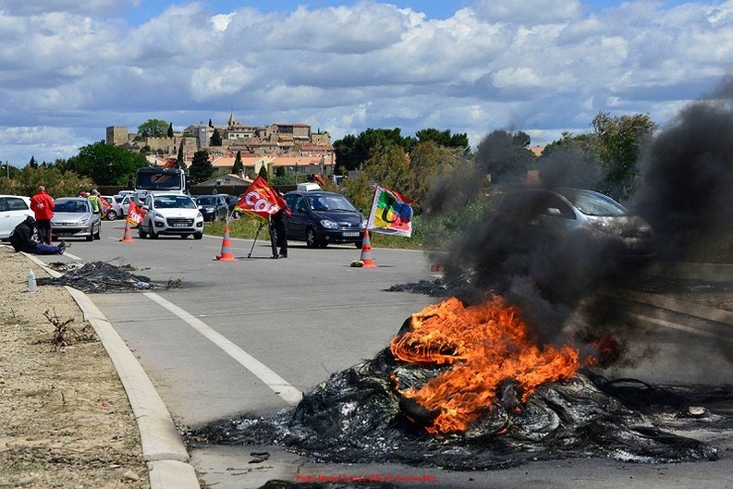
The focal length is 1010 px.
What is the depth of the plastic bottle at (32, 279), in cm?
1629.7
